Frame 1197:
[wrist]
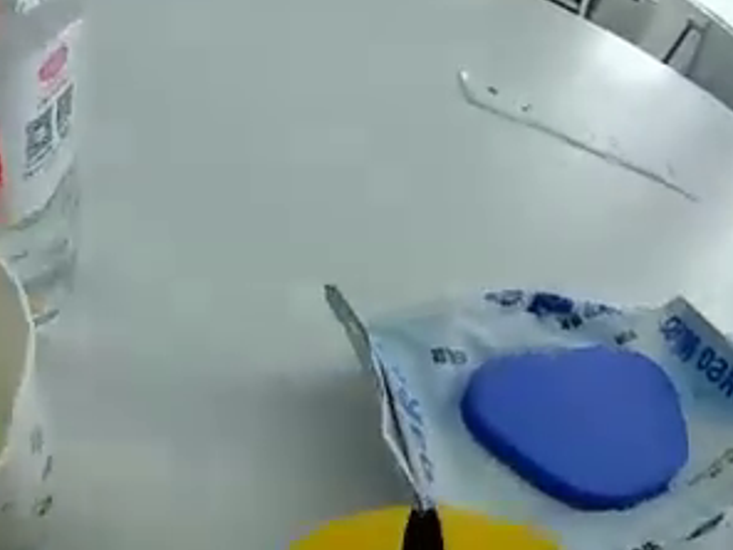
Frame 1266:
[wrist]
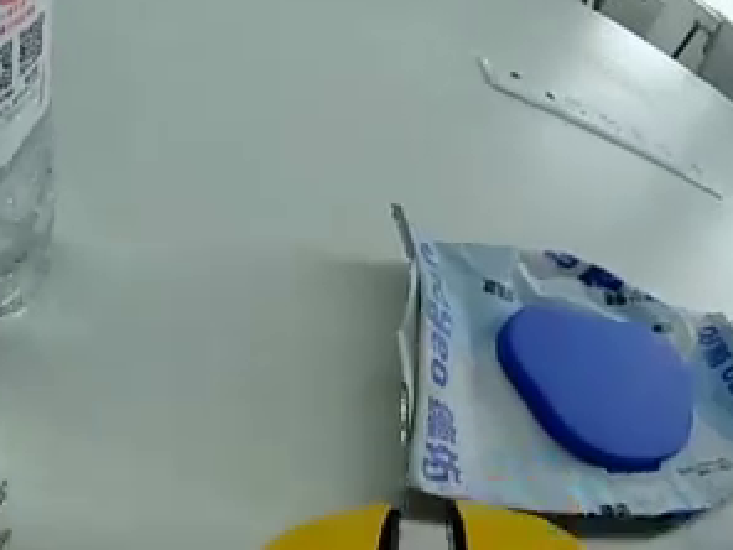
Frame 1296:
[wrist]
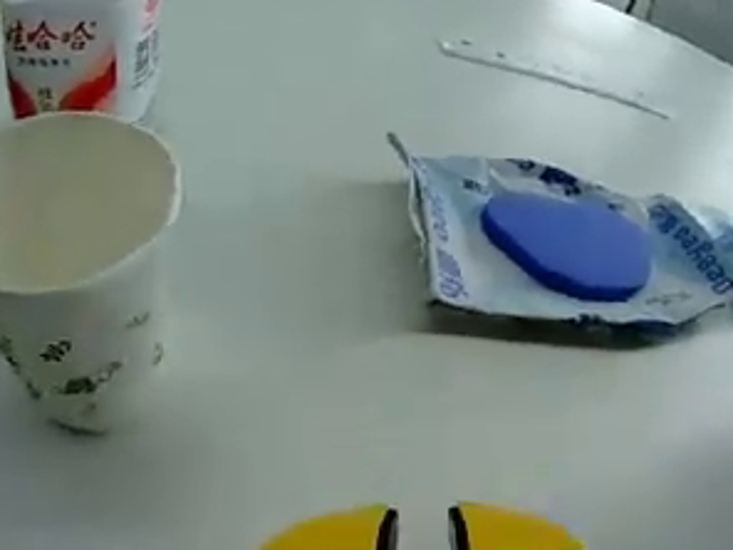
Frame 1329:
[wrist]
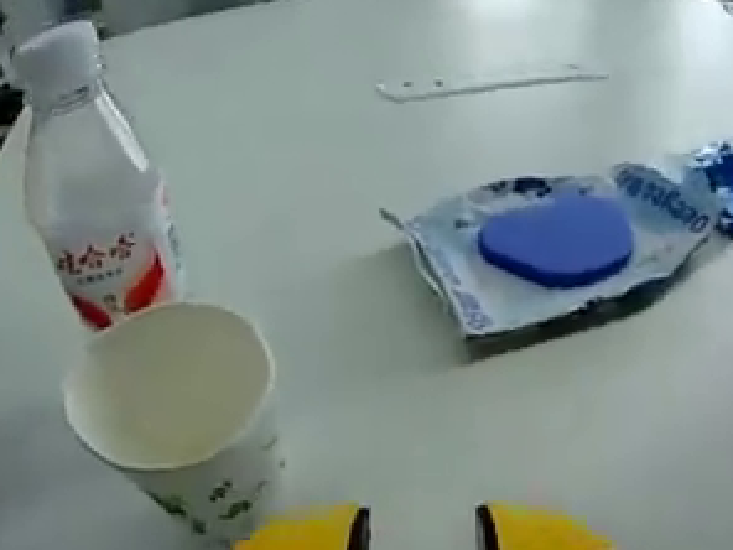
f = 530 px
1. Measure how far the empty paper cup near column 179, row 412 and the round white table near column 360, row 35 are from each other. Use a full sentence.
distance from the empty paper cup near column 179, row 412 to the round white table near column 360, row 35 is roughly 62.8cm
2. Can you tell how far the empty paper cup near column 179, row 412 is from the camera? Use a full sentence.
Along the camera's viewing axis, the empty paper cup near column 179, row 412 is 19.2cm out.
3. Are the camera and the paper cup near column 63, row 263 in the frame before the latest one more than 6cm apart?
yes
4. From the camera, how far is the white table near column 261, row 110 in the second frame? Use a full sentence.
The range from the camera to the white table near column 261, row 110 in the second frame is 24.5cm.
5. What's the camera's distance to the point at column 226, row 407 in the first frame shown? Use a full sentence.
The point at column 226, row 407 in the first frame shown appears at a camera distance of 17.5cm.
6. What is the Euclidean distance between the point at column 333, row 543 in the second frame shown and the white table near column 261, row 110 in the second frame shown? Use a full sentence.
The distance from the point at column 333, row 543 in the second frame shown to the white table near column 261, row 110 in the second frame shown is 20.8cm.
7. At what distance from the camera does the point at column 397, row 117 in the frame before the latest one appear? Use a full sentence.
The range from the camera to the point at column 397, row 117 in the frame before the latest one is 33.2cm.
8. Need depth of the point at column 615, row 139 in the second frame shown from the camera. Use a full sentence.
From where the picture was taken, the point at column 615, row 139 in the second frame shown is about 40.1cm away.
